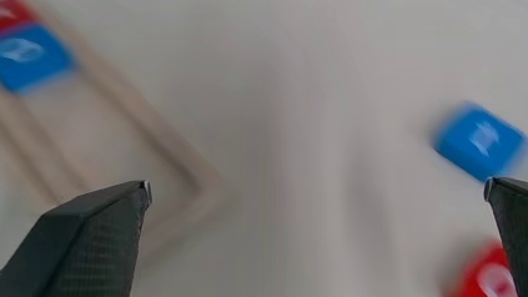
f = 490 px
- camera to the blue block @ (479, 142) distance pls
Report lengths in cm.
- roughly 21 cm
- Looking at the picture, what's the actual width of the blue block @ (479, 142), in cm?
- roughly 3 cm
